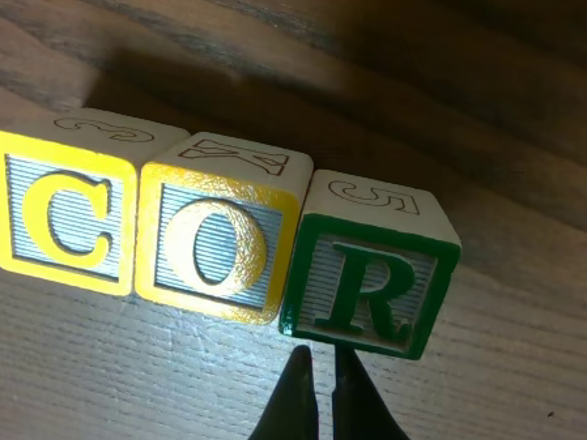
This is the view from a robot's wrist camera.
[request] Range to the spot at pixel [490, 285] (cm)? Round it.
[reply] Approximately 11 centimeters.
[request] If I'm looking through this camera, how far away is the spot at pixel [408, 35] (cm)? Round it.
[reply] Approximately 9 centimeters.
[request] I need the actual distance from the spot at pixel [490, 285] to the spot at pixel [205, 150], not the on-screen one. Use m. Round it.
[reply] Approximately 0.08 meters.
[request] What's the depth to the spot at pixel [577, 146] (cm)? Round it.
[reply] Approximately 9 centimeters.
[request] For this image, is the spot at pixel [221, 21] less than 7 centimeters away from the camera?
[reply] No.
